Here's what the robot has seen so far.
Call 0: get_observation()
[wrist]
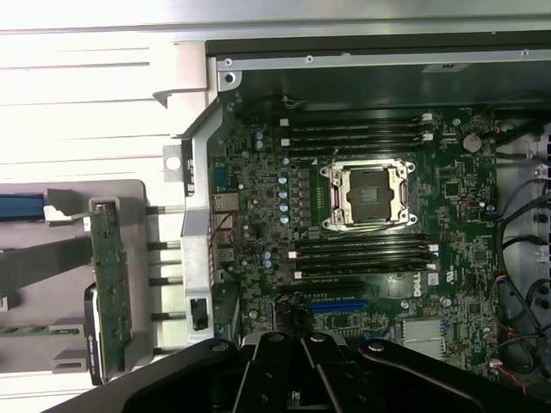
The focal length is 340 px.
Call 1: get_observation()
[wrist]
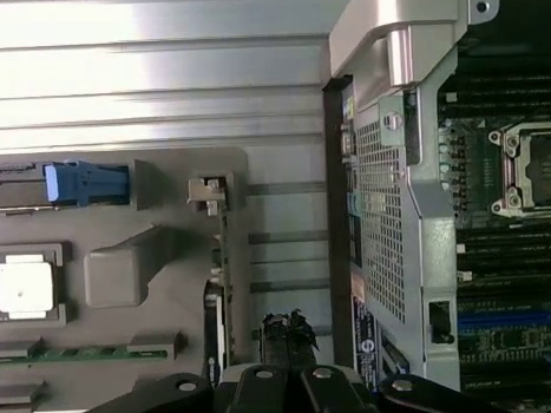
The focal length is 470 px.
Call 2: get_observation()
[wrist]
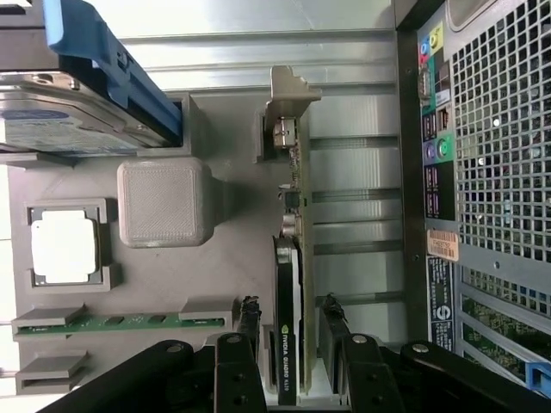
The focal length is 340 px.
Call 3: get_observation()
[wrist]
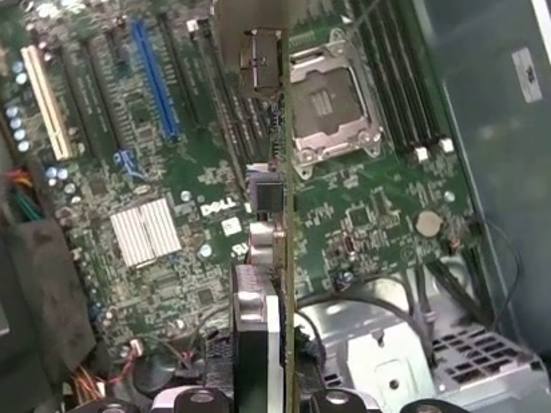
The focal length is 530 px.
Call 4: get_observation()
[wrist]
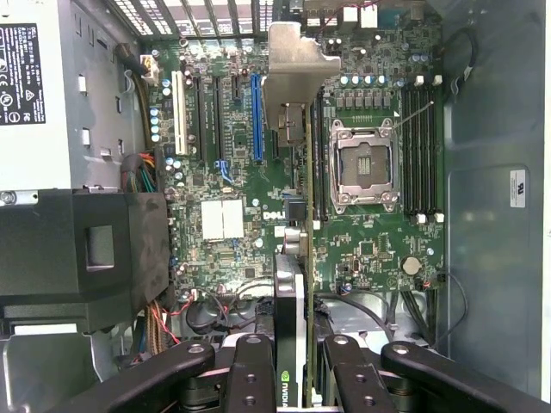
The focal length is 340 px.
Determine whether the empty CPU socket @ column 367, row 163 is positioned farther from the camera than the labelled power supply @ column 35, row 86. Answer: Yes
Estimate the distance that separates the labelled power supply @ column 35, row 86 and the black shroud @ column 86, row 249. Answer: 112 mm
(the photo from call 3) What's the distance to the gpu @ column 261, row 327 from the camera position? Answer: 128 mm
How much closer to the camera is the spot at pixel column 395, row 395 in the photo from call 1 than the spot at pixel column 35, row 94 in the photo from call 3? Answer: 278 mm
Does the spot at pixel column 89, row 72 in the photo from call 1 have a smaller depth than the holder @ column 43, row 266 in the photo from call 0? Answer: No
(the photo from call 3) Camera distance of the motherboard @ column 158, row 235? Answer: 392 mm
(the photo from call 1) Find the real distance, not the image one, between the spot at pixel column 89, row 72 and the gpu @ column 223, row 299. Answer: 214 mm
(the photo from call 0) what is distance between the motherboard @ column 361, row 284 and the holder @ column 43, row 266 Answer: 302 mm
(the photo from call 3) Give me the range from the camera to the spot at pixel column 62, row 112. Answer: 388 mm
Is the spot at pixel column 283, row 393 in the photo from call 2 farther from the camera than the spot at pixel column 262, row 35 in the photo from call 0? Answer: No
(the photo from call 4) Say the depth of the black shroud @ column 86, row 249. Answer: 233 mm
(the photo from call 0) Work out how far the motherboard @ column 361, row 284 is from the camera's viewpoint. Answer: 362 mm
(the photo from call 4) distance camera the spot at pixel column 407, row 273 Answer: 380 mm
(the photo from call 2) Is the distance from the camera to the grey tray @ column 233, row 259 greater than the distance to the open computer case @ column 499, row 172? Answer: Yes
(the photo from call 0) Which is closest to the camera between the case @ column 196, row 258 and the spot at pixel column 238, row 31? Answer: The case @ column 196, row 258
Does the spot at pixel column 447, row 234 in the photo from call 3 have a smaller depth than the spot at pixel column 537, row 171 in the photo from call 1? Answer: No
